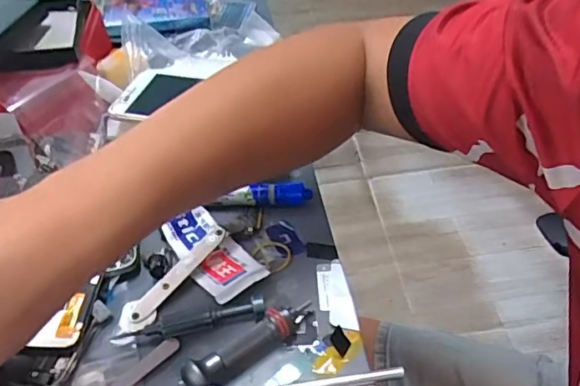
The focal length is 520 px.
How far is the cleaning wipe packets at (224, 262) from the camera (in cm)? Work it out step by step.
Edges: (172, 219), (245, 290)
Actual span ~ 8.0 cm
Span in the image = sqrt((245 - 172)**2 + (290 - 219)**2) = 102 px
Depth = focal length * actual span / span in the image = 520 * 8.0 / 102 = 40.8 cm
